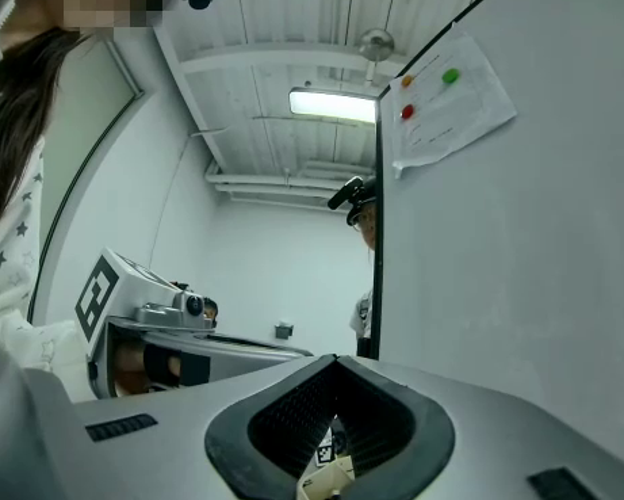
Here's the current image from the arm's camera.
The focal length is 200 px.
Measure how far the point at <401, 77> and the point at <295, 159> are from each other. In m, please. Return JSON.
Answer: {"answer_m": 2.02}
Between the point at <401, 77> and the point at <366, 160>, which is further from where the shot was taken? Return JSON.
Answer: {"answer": "point at <366, 160>"}
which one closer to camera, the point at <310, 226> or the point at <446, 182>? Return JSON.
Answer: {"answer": "point at <446, 182>"}
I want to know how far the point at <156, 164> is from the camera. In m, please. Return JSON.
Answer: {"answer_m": 1.48}
